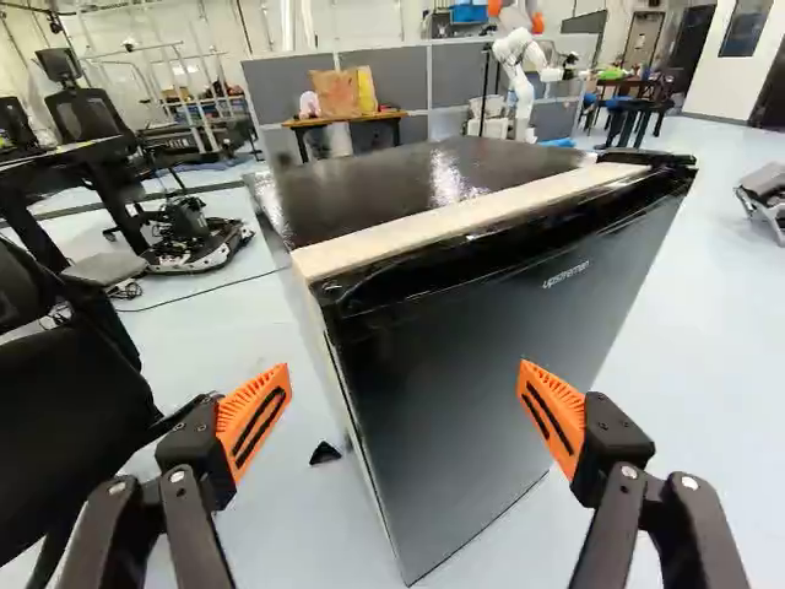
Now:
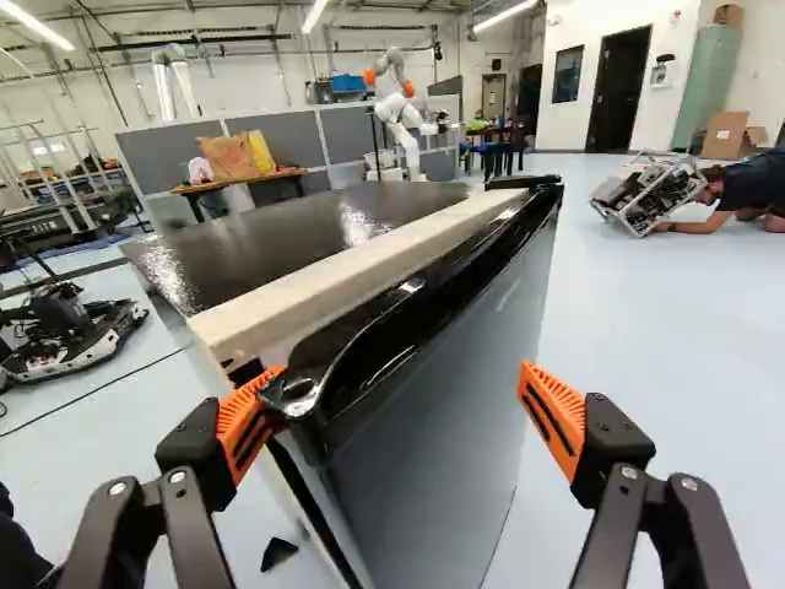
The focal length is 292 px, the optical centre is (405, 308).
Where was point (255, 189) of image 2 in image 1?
[355, 129]
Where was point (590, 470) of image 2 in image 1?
on the gripper
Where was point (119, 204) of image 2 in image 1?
[239, 130]
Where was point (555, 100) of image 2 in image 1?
[722, 52]
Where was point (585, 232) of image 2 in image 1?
[718, 225]
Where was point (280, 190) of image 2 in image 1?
[378, 132]
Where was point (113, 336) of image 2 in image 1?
[225, 249]
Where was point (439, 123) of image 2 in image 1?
[566, 68]
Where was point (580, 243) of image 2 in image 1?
[707, 238]
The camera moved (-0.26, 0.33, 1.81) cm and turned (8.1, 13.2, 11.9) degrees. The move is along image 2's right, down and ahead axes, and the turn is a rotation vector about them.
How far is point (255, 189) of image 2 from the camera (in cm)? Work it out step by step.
Same point in image 1: (355, 129)
Lens distortion: small
With the camera's turn undone = (355, 129) rotated by (-8.1, -13.2, -11.9) degrees = (255, 191)
Shift in y = 191 - 189 = 2 px, too small to triangulate
Depth by eye ≈ 277.4 cm
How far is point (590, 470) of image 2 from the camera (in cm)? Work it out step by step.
Same point in image 1: it moves with the camera, so can't triangulate
Depth by eye ≈ 11.3 cm
